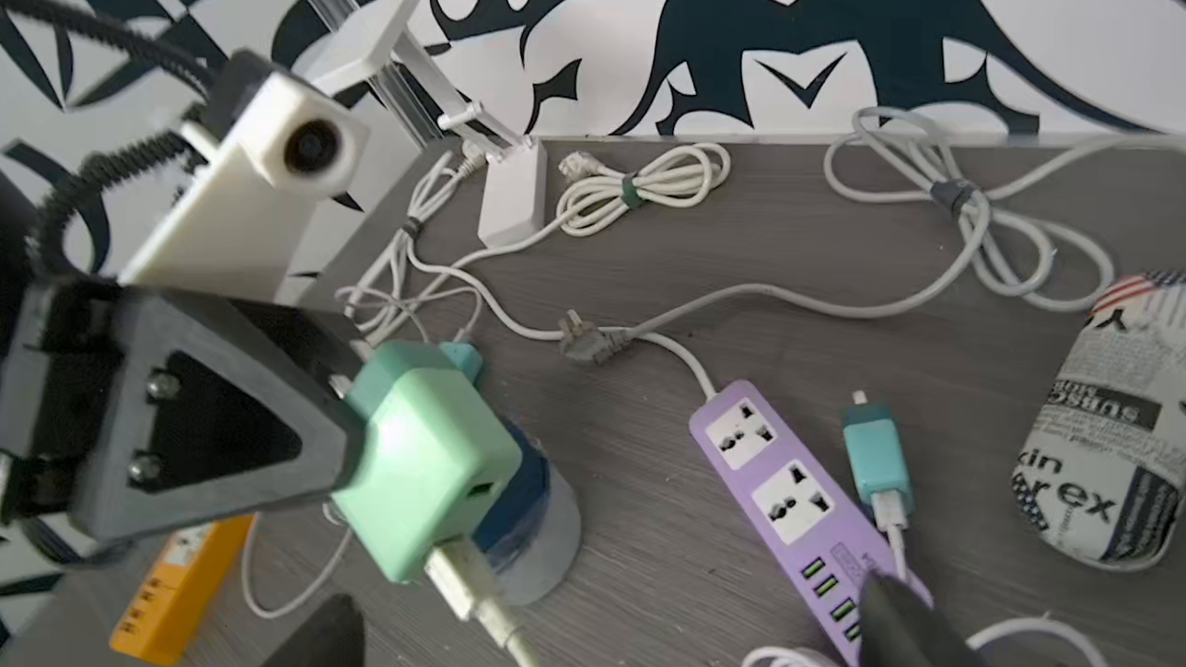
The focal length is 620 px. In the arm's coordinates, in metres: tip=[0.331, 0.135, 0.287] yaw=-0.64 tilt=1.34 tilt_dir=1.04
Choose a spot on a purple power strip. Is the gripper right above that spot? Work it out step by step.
Purple power strip: pixel (812, 524)
Going straight down, the gripper lands: below the image
Error right in the image ~ 0.002 m
Error up in the image ~ 0.119 m
Image right, in the arm's axes = (cos(yaw), sin(yaw)) = (cos(-0.64), sin(-0.64)) = (0.802, -0.597)
Image up, in the arm's axes = (-sin(yaw), cos(yaw)) = (0.597, 0.802)
Move = error right * image right + error up * image up = 0.002 * (0.802, -0.597) + 0.119 * (0.597, 0.802) = (0.073, 0.094) m
Goal = tip + move = (0.331, 0.135) + (0.073, 0.094) = (0.404, 0.229) m
Length of the move = sqrt(0.073**2 + 0.094**2) = 0.119 m
Lined up (within 0.02 m)? 0.119 >= 0.02, so no
